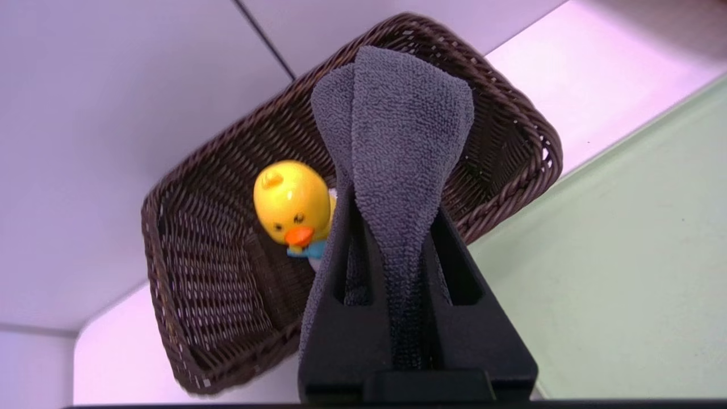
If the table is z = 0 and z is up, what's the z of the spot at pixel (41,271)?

10 cm

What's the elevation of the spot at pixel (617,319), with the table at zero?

0 cm

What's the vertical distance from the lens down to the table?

31 cm

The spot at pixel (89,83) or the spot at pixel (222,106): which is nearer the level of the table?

The spot at pixel (222,106)

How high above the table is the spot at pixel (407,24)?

11 cm

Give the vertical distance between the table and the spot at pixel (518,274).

0 cm

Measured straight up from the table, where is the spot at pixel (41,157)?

19 cm

